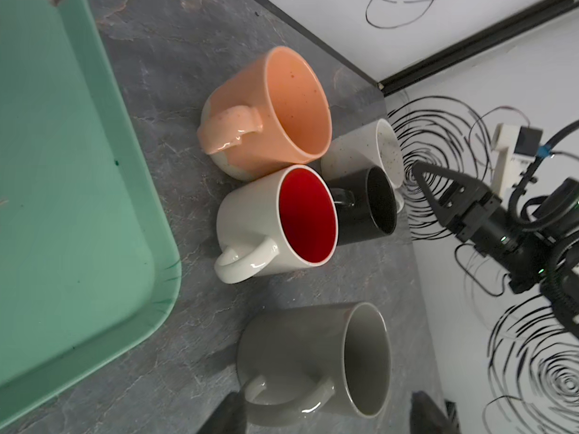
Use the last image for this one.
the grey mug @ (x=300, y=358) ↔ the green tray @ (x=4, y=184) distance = 20.4 cm
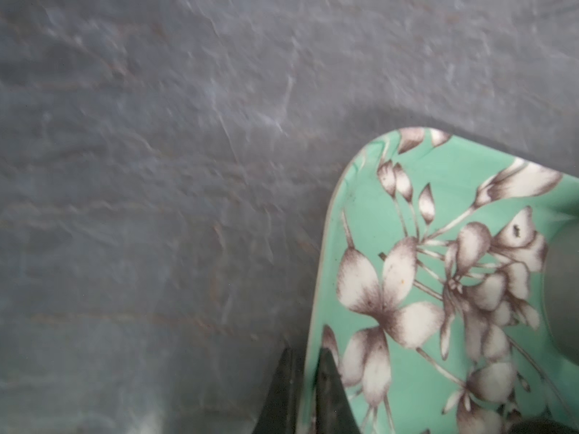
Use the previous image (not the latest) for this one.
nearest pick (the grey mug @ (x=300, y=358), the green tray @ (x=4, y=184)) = the green tray
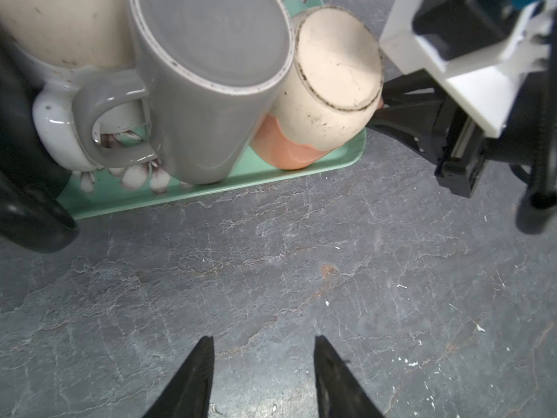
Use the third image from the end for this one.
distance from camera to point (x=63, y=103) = 22.4 cm
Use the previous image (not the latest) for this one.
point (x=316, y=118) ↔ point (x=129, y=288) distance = 9.3 cm
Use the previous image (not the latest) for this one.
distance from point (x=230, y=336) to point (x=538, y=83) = 21.2 cm
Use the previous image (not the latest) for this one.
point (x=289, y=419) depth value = 6.1 cm
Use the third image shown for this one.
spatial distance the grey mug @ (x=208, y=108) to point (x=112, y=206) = 10.9 cm
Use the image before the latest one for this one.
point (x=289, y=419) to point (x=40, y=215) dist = 9.6 cm
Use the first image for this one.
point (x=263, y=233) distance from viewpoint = 24.7 cm
